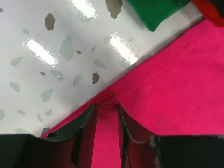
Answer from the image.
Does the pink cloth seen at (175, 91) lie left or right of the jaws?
Right, judging by the image.
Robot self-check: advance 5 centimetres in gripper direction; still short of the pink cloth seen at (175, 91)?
no
